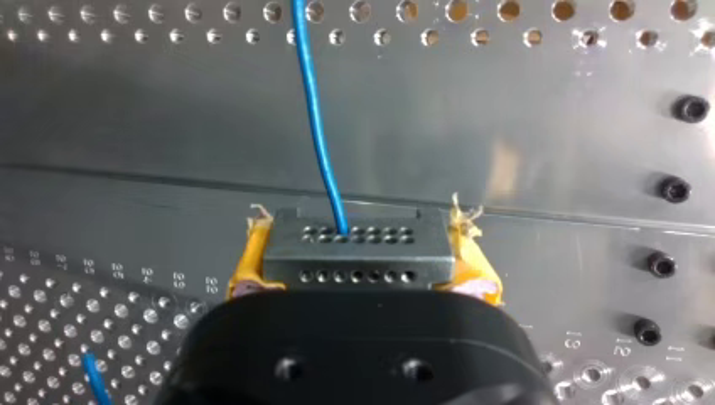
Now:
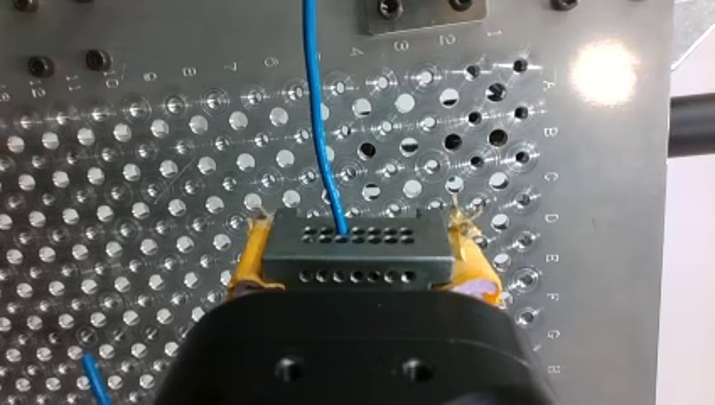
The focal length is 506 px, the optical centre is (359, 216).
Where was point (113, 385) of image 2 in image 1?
out of view
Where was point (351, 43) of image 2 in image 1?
out of view
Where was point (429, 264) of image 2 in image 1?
moved
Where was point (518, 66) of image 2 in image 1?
out of view
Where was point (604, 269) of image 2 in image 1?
out of view
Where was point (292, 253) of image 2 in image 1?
moved
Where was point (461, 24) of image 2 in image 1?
out of view
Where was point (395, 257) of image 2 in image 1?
moved
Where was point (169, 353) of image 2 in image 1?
out of view
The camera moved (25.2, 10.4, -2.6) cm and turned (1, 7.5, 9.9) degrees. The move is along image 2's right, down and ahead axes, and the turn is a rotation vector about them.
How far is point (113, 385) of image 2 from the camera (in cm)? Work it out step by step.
Same point in image 1: out of view, so can't triangulate
Depth: about 29.4 cm
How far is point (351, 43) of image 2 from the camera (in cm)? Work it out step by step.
Same point in image 1: out of view, so can't triangulate
Depth: about 23.2 cm
